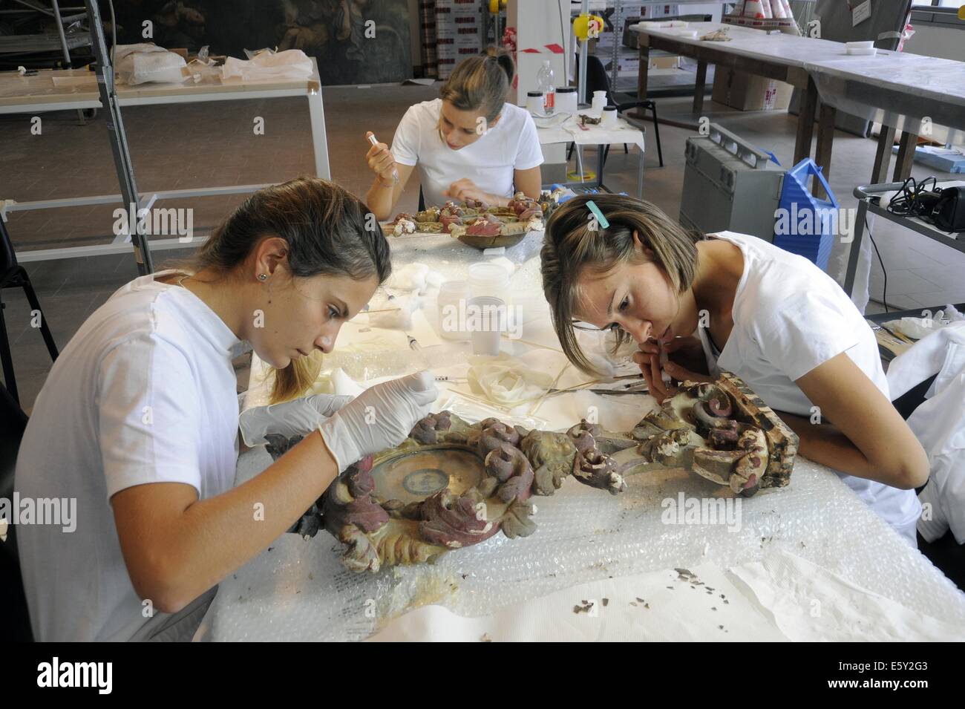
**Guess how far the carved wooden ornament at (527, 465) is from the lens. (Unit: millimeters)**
1152 mm.

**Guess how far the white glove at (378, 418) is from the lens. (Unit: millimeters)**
1102 mm.

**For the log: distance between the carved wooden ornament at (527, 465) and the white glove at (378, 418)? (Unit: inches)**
7.5 in.

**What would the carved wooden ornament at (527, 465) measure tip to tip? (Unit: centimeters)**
61.1 cm.

